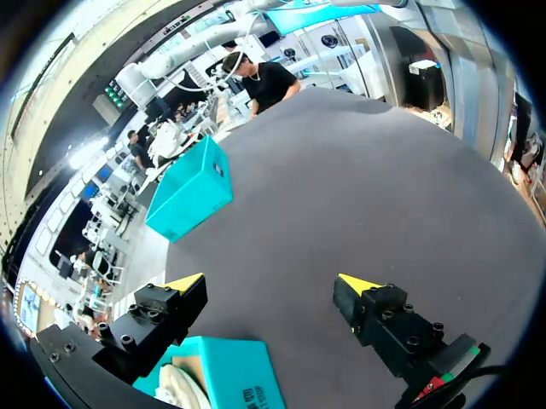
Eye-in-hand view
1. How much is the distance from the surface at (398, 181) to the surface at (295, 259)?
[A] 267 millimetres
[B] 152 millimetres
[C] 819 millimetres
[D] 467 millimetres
[A]
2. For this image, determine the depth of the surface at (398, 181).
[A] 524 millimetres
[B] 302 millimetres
[B]
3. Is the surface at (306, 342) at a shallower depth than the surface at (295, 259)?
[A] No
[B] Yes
[B]
